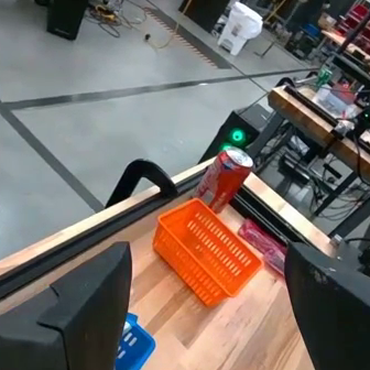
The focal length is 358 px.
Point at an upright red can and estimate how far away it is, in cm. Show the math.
Position in the image: (223, 179)
Endpoints: (208, 167), (238, 188)
Apparent span = sqrt((238 - 208)^2 + (188 - 167)^2) = 37 px
True span ≈ 6.4 cm
Distance = focal length * true span / apparent span = 358 * 6.4 / 37 = 61.9 cm
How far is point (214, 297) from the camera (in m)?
0.493
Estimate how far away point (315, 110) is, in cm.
170.0
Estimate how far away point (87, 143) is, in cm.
215.8
